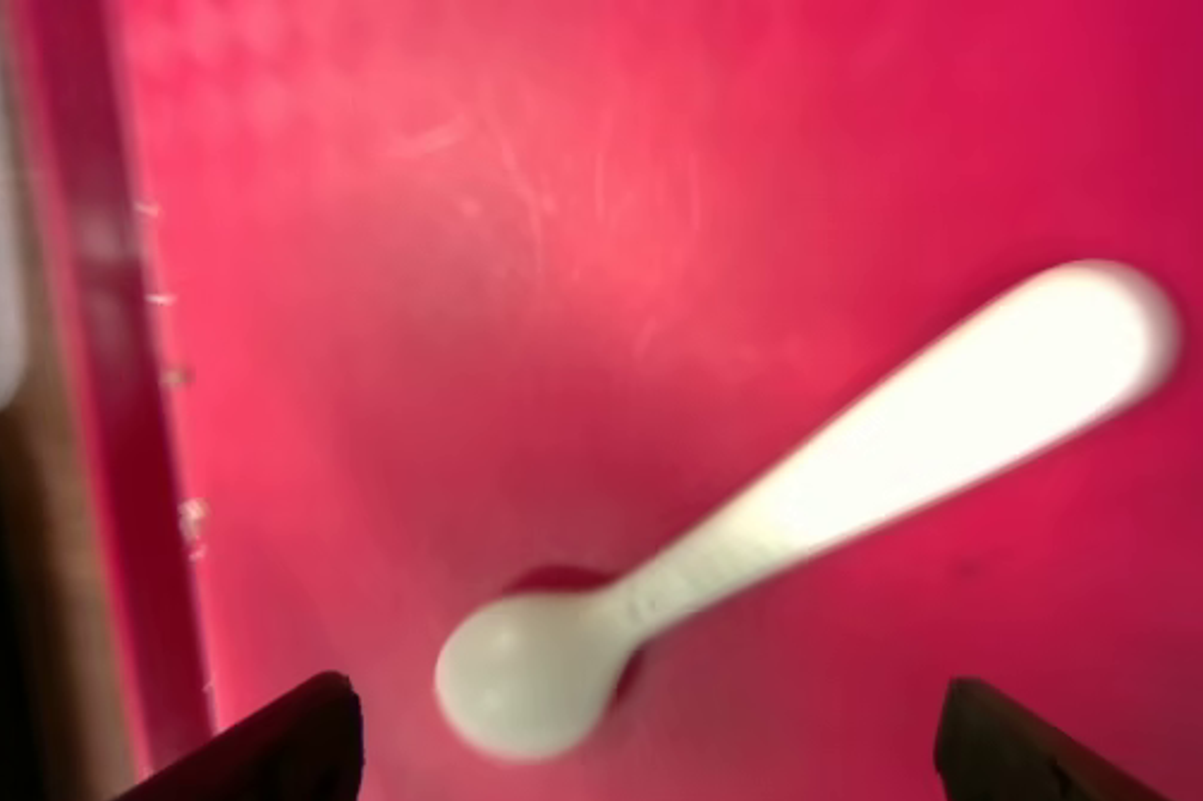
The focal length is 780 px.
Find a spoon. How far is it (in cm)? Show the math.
Pixel: (800, 517)
Edge pixels: (452, 723), (1158, 287)
Size in the image = √((1158 - 452)² + (723 - 287)²) = 830 px
Physical size ≈ 15.7 cm
Distance from the camera = focal length · physical size / size in the image = 780 · 15.7 / 830 = 14.8 cm
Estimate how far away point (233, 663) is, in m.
0.21
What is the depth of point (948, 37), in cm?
11.5
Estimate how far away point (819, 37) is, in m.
0.12
